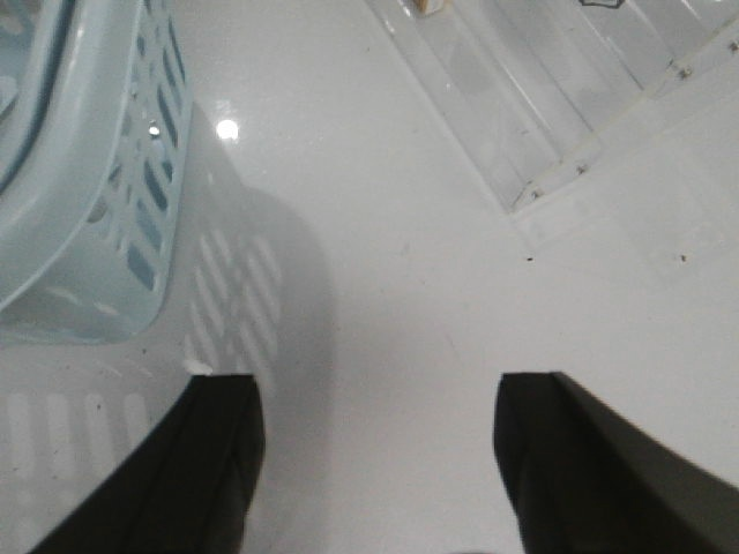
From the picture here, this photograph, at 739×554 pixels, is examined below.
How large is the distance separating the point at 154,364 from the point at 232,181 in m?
0.11

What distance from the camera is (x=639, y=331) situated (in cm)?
31.4

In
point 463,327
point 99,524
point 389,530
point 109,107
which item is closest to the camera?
point 99,524

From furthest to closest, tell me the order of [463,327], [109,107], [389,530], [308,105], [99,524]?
[308,105], [463,327], [389,530], [109,107], [99,524]

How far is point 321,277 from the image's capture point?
318 mm

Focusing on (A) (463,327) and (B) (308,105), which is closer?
(A) (463,327)

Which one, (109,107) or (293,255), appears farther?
(293,255)

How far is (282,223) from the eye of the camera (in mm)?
327

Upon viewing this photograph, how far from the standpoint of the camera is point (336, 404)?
11.68 inches

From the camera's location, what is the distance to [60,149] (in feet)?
0.43

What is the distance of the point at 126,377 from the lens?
29.7cm

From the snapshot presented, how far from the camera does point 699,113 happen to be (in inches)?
14.18

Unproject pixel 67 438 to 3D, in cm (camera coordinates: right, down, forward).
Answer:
(-14.9, 8.7, 28.7)

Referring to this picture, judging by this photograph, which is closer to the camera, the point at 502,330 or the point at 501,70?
the point at 502,330

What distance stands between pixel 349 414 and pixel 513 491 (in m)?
0.20

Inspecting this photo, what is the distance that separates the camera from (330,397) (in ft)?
0.98

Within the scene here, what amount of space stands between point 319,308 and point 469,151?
13.3 cm

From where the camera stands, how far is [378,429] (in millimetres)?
293

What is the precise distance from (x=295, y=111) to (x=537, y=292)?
181mm

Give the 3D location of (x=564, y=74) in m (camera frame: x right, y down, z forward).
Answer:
(0.127, -0.121, 0.366)

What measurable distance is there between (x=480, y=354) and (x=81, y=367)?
0.21 meters

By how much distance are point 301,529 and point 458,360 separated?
4.53 inches

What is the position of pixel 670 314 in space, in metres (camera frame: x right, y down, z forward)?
(0.168, 0.028, 0.317)
